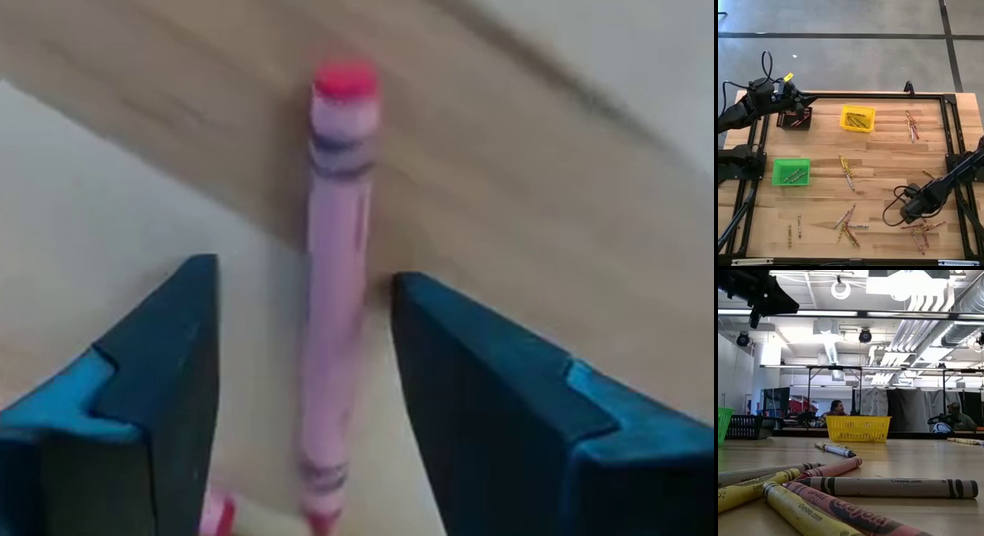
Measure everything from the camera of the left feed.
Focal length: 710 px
whats the distance gripper tips -> the red crayon located at column 331, row 296
0.5cm
